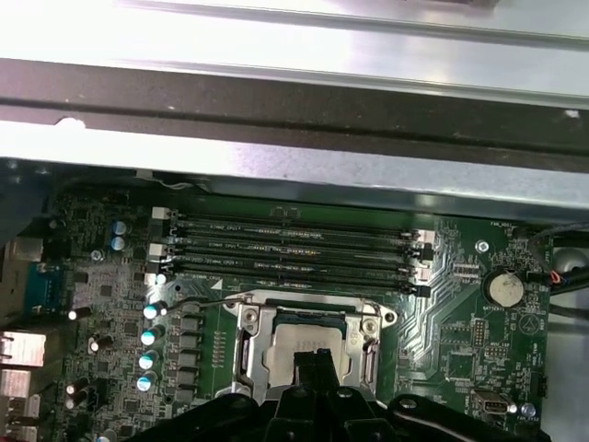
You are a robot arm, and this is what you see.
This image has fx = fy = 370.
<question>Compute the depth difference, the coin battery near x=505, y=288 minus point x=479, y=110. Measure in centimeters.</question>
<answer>14.4 cm</answer>
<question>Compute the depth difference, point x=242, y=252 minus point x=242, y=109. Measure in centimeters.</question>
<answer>14.8 cm</answer>
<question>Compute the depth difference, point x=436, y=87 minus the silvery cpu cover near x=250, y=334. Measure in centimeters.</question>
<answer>3.5 cm</answer>
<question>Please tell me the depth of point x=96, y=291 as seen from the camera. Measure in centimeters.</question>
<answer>21.6 cm</answer>
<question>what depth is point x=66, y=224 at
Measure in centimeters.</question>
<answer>21.6 cm</answer>
